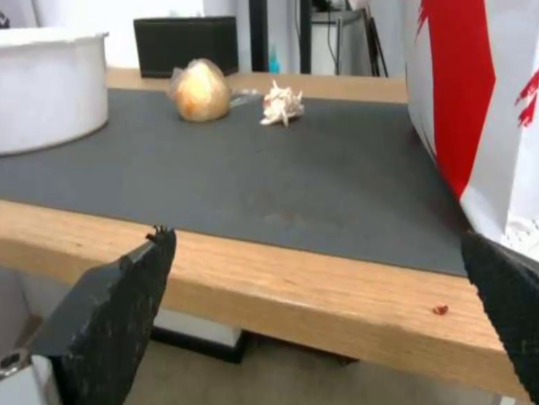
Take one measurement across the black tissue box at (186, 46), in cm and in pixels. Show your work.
Real size ≈ 22.8 cm
Opposite edges: (137, 49), (237, 44)
Size in pixels = √((237 - 137)² + (49 - 44)²) = 100 px
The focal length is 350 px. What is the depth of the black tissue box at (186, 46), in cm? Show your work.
Depth = focal length · real size / size in pixels = 350 · 22.8 / 100 = 79.8 cm
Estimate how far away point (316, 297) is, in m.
0.221
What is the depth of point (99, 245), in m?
0.269
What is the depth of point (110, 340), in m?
0.085
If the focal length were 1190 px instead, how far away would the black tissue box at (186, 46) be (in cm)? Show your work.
Depth = focal length · real size / size in pixels = 1190 · 22.8 / 100 = 271.3 cm
